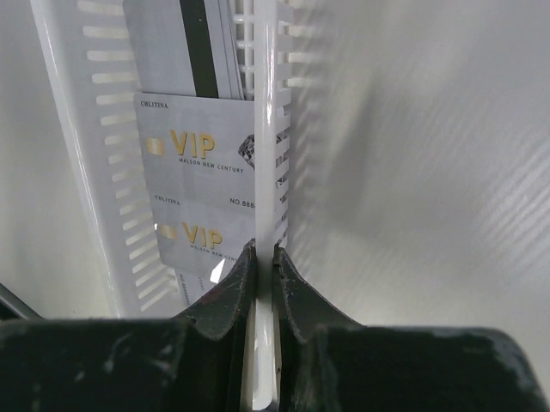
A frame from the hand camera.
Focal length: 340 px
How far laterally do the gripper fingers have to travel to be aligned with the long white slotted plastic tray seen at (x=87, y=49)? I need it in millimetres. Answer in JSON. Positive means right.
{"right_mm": -80}
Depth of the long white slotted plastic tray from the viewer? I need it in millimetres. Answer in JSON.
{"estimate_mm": 149}
